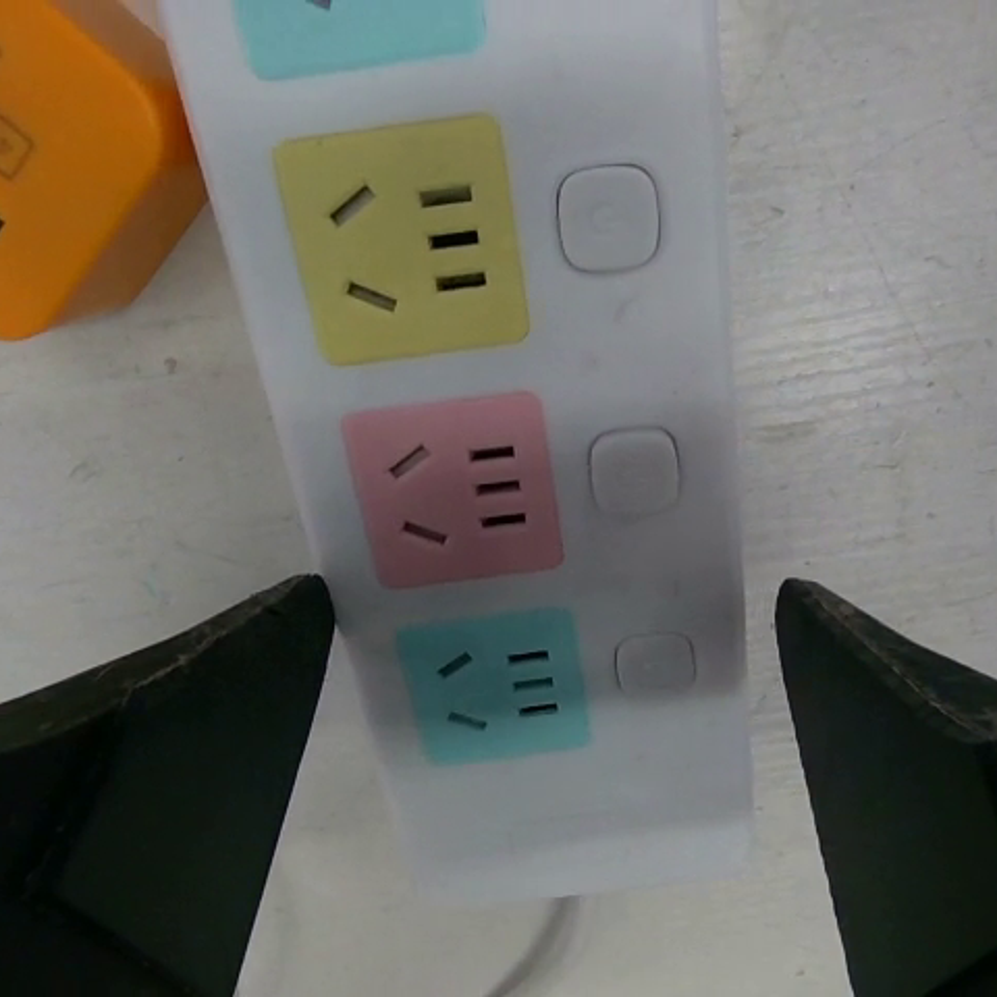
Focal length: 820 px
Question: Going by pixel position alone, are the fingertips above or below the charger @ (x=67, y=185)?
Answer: below

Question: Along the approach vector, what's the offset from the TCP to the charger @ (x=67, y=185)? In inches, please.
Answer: 1.2

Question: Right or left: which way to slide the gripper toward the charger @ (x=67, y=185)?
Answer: left

